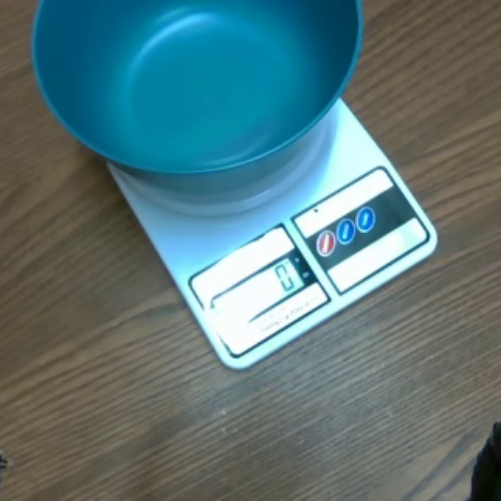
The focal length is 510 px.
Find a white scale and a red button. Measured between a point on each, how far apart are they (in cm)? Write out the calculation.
White scale: at (279, 248), depth ≈ 30.5 cm
Red button: at (324, 241), depth ≈ 30.7 cm
Offset across the image ≈ 2.8 cm
Depth offset = 30.7 − 30.5 = 0.2 cm
Distance = √(offset across the image² + depth offset²) = √(2.8² + 0.2²) = 2.8 cm
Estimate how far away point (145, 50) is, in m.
0.316
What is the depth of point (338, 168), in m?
0.315
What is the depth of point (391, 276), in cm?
30.5
